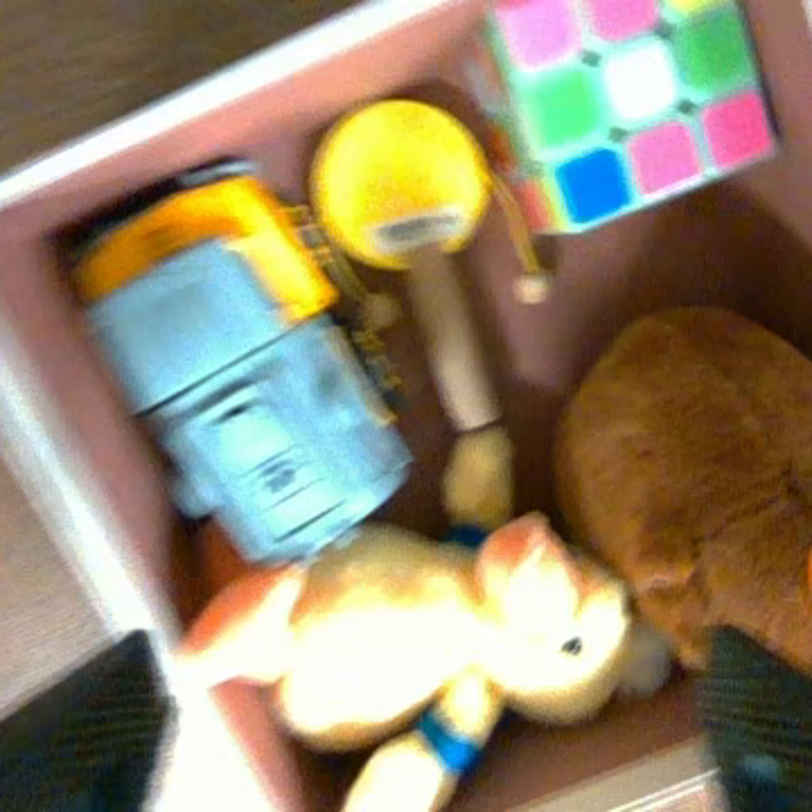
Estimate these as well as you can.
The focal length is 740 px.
The end effector points straight at the multicoloured cube at (614, 80) after shifting 4.2cm to the right and 6.6cm up.
Ignoring sideways offset, the brown plush at (720, 459) is ahead of the fingertips along the approach axis by 7.4cm.
With the gripper as reference, the brown plush at (720, 459) sits to the right.
The off-center distance of the pale yellow plush at (409, 628) from the gripper centerline is 0.8cm to the left.
